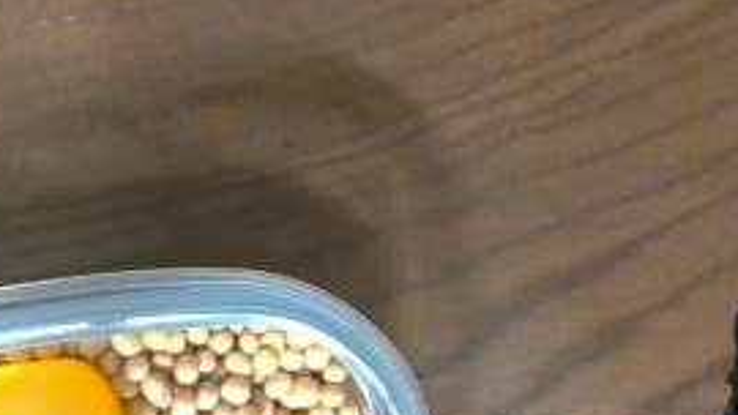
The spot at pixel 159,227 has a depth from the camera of 254 millimetres.
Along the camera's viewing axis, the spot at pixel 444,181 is 262 millimetres out.
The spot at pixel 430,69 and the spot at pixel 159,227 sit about 91 millimetres from each other.
